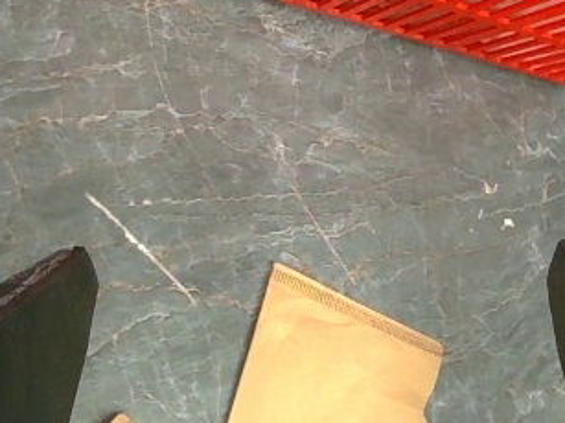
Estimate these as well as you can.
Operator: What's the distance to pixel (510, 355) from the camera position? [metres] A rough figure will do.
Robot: around 0.46 m
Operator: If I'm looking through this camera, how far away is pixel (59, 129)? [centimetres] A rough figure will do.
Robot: around 35 cm
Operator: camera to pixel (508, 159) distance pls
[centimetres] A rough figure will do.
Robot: around 49 cm
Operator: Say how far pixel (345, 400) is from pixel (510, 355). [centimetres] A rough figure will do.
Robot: around 12 cm
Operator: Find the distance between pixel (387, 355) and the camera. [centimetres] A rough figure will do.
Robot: around 41 cm
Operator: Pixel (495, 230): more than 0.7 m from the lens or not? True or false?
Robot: false
